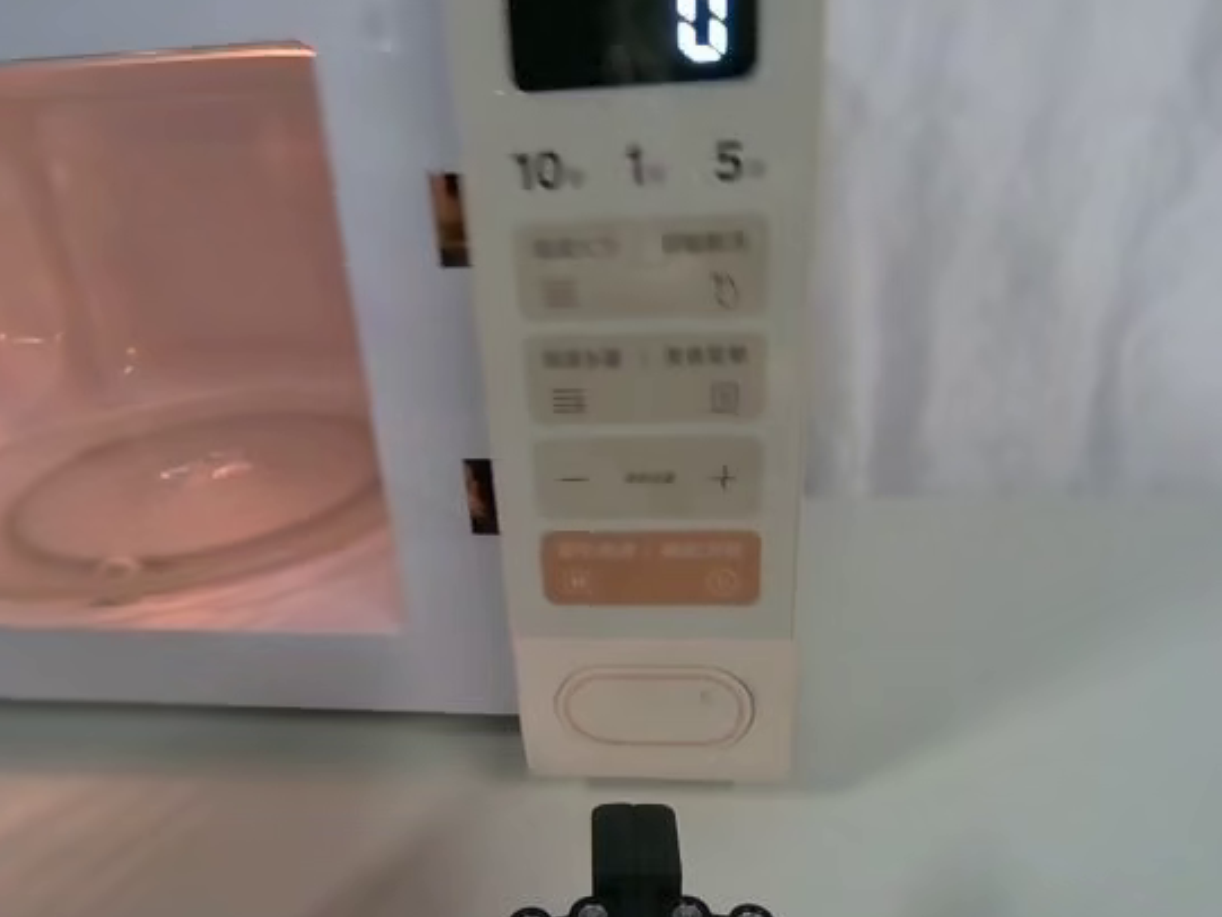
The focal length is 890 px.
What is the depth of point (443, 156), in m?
0.211
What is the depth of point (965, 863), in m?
0.267
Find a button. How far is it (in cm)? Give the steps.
Position in the image: (651, 708)
Edge pixels: (556, 706), (753, 706)
Size in pixels = 753 - 556 = 197 px
Physical size ≈ 6.0 cm
Distance = focal length * physical size / size in pixels = 890 * 6.0 / 197 = 27.1 cm
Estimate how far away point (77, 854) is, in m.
0.274
